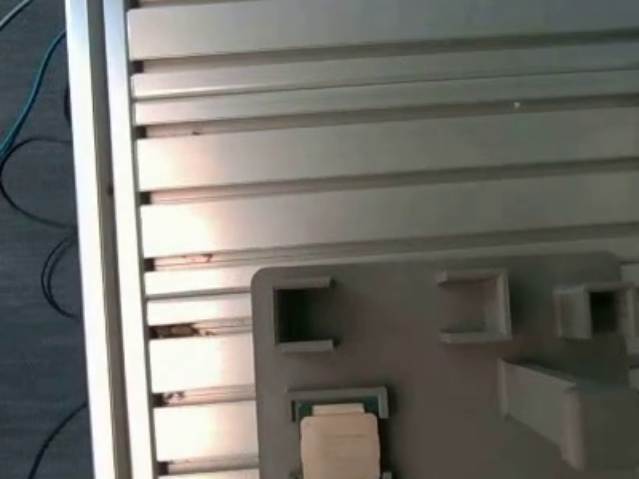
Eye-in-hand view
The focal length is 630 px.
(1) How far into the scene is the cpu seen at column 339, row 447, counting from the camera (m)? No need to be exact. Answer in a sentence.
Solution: The estimated depth of the cpu seen at column 339, row 447 from the camera is 0.34 m.
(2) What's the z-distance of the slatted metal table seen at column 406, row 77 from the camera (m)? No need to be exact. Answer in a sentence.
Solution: The estimated depth of the slatted metal table seen at column 406, row 77 from the camera is 0.38 m.
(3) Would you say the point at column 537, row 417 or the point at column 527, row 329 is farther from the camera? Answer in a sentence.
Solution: Between the point at column 537, row 417 and the point at column 527, row 329, the object deeper in the scene is the point at column 527, row 329.
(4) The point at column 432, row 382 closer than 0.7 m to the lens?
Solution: yep
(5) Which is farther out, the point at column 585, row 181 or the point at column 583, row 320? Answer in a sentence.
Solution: Measured from the camera, the farther of the point at column 585, row 181 and the point at column 583, row 320 is the point at column 585, row 181.
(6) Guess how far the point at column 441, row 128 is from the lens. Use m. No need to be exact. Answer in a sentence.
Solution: Seen from the camera, the point at column 441, row 128 lies at a depth of 0.38 m.
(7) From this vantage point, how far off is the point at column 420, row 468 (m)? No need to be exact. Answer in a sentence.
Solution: The point at column 420, row 468 sits 0.35 m from the camera.
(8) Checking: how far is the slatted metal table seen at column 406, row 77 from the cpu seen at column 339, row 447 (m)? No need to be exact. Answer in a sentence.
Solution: The cpu seen at column 339, row 447 lies at a distance from the slatted metal table seen at column 406, row 77 of about 0.22 m.
